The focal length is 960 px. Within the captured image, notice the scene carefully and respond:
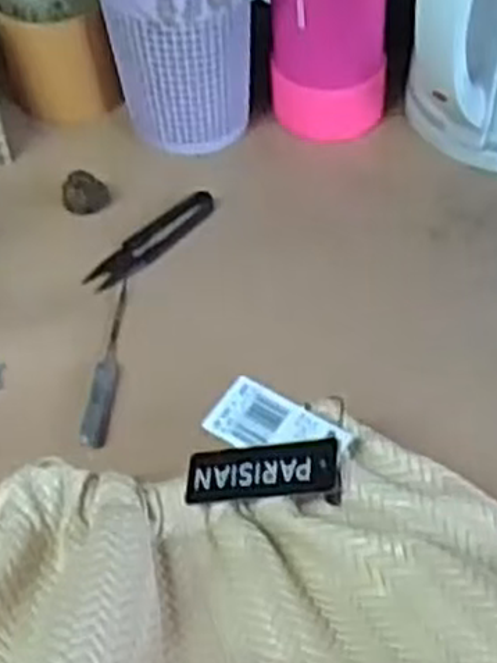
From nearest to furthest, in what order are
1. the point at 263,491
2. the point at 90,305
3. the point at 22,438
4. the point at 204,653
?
the point at 204,653
the point at 263,491
the point at 22,438
the point at 90,305

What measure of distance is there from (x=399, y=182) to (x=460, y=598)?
0.360 m

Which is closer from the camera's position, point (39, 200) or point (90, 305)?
point (90, 305)

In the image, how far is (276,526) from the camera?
42.0cm

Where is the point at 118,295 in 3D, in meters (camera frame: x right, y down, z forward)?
(-0.076, -0.020, 0.589)

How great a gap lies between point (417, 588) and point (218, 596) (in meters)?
0.089

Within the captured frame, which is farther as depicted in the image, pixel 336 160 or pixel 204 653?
pixel 336 160

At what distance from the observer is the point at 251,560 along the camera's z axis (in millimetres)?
415

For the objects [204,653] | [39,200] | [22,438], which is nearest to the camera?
[204,653]

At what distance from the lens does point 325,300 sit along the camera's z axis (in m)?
0.589

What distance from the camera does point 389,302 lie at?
0.583m

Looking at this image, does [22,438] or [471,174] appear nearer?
[22,438]

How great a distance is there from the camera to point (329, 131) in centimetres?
67.3

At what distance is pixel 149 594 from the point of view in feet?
1.266

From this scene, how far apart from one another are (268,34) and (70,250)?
0.639 feet

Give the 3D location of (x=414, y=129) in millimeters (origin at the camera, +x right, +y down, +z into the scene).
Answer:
(117, -138, 685)

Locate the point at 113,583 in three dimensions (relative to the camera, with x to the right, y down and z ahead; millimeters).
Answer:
(-53, 99, 372)

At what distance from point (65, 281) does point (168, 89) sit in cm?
14.8

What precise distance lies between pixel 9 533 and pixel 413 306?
0.913ft

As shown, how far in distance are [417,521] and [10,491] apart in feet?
0.590

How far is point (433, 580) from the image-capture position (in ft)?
1.201

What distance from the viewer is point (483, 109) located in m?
0.619

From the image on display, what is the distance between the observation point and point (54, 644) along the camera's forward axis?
0.339m
